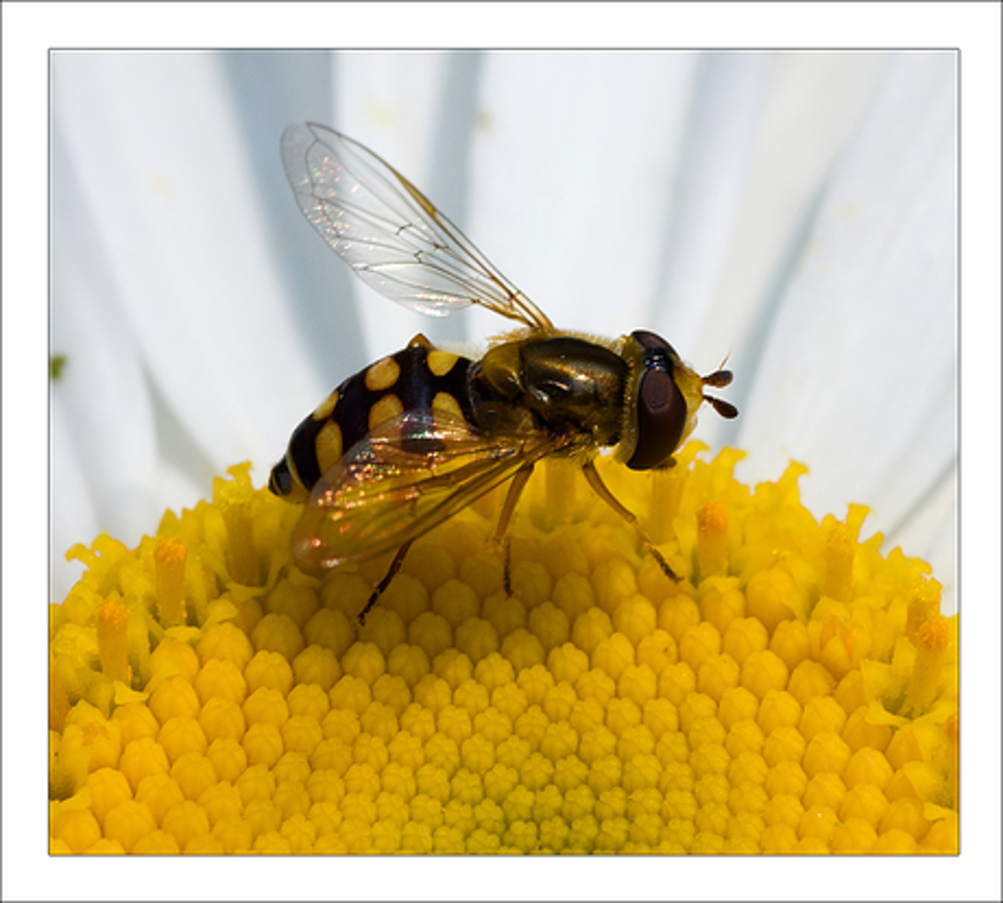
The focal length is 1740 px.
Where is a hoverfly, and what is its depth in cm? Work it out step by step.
Pixel: (452, 398)
Endpoints: (282, 158), (674, 576)
Size in the image = √((674 - 282)² + (576 - 158)²) = 573 px
True size ≈ 1.2 cm
Depth = focal length · true size / size in the image = 1740 · 1.2 / 573 = 3.6 cm
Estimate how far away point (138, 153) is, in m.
0.048
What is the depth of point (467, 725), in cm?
3.7
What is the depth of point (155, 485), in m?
0.048
